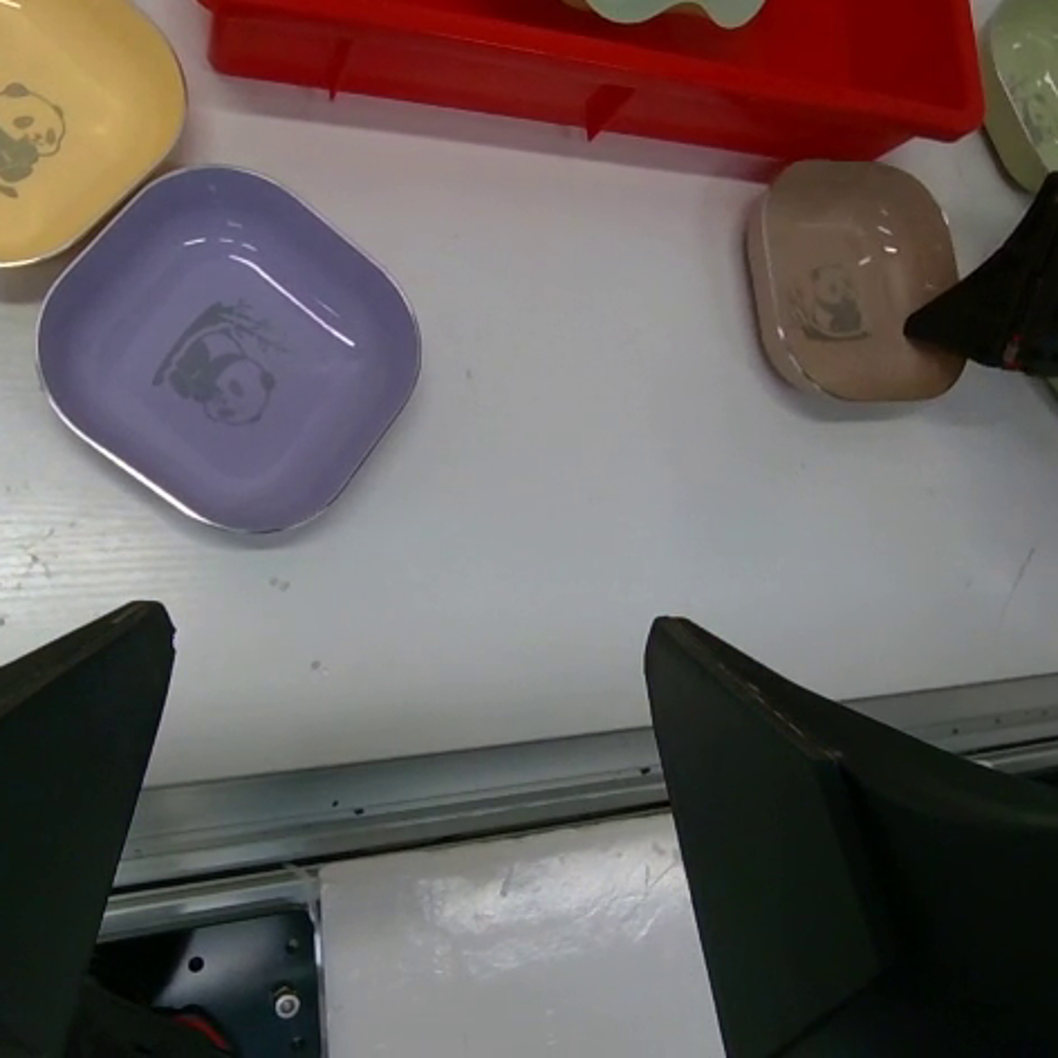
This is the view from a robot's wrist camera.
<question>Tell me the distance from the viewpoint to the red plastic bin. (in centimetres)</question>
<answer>40.2</answer>
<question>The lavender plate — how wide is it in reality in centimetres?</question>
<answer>14.4</answer>
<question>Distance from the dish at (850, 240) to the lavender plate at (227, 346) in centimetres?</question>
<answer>38.9</answer>
